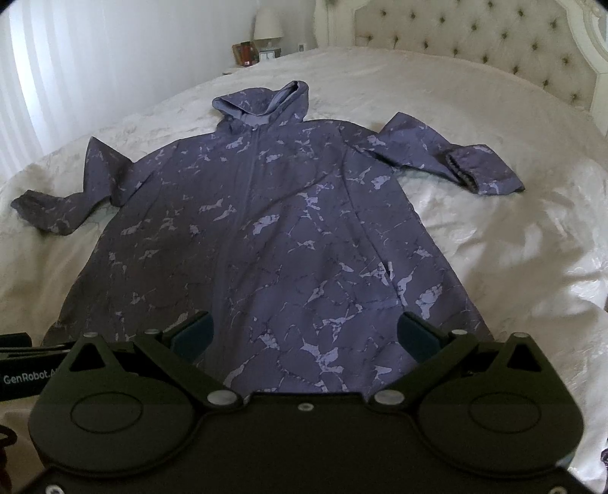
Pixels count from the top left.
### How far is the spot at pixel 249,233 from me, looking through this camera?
0.315 m

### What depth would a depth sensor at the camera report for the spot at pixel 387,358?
0.210 m

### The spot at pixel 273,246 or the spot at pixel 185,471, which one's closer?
the spot at pixel 185,471

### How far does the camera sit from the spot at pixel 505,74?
0.734 m

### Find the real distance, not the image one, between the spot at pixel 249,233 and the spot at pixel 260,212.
0.044 m

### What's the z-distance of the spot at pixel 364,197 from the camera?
0.353 m

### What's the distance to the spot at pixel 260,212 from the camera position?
0.347 m

